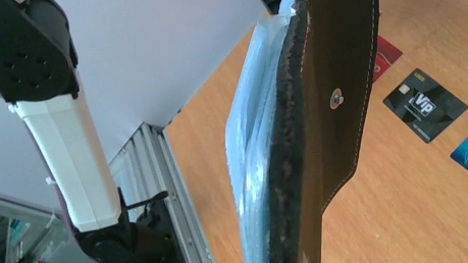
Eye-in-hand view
Is the black card near 421,102 narrower than a width of 3 cm? Return a boolean.
Answer: false
Starting at the dark red card near 390,53 in the picture, would you move down or up to reach the black card near 421,102?
Answer: down
